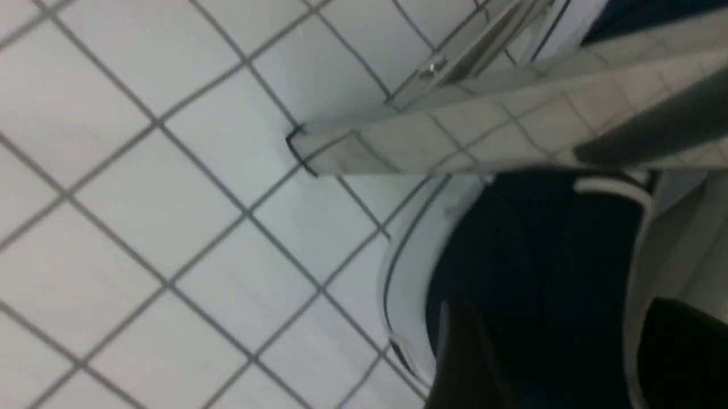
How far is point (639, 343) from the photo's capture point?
0.117m

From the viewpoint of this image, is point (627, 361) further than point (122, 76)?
No

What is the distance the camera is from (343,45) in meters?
0.219

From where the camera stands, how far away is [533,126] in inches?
3.94

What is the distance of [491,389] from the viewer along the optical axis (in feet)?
0.252

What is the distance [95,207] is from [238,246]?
5.2cm

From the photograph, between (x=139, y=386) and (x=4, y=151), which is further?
(x=139, y=386)

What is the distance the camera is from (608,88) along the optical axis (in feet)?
0.274

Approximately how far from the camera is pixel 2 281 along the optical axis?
0.166 meters

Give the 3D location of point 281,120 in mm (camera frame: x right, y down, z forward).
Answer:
(-35, -37, 208)

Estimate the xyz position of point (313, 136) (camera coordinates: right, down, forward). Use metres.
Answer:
(-0.019, -0.027, 0.186)

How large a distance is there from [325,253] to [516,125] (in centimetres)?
13.4

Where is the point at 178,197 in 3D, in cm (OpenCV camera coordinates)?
(-7.0, -0.5, 19.2)

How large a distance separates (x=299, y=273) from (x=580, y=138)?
14.7 centimetres

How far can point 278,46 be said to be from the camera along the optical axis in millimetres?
203

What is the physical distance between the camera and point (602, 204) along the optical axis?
4.38 inches

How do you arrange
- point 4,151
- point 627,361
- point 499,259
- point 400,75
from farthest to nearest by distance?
point 400,75, point 4,151, point 499,259, point 627,361

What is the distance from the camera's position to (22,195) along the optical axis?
0.168m

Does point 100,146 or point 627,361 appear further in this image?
point 100,146

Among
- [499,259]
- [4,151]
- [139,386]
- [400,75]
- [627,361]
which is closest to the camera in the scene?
[627,361]

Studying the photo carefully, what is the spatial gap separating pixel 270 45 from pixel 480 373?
16.1cm

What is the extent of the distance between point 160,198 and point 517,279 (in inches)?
5.25
